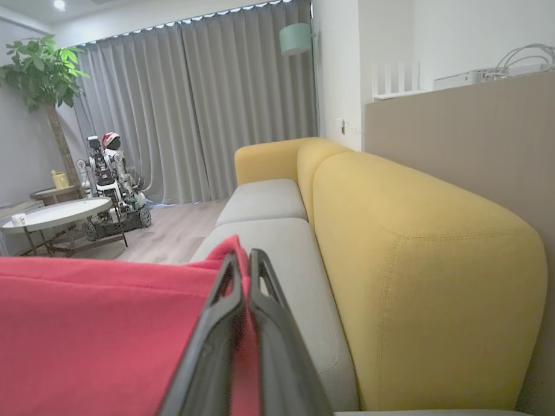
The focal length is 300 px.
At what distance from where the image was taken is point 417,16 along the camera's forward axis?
157.2 centimetres

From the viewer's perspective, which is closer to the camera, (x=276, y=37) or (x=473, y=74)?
(x=473, y=74)

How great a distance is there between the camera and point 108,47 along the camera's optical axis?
11.293 feet

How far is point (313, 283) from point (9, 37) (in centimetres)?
379.6

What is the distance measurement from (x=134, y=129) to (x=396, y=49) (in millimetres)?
3172

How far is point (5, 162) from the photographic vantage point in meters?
2.470

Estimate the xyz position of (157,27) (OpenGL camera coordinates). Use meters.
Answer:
(-1.369, 2.064, -3.399)

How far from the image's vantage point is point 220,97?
3588 millimetres

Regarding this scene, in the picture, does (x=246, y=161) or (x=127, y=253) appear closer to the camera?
(x=127, y=253)

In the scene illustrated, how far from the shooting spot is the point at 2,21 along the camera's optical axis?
8.672 feet

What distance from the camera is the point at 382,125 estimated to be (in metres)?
1.429

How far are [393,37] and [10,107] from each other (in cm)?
328.4

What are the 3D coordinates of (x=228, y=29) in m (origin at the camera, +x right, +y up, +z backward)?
(-0.552, 1.983, -3.421)

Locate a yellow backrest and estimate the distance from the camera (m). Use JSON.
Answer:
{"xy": [417, 264], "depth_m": 0.520}

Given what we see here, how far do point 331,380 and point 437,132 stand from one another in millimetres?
750

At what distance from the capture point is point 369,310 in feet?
1.989

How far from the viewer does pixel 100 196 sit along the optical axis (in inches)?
105.33

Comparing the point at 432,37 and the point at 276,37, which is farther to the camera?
the point at 276,37
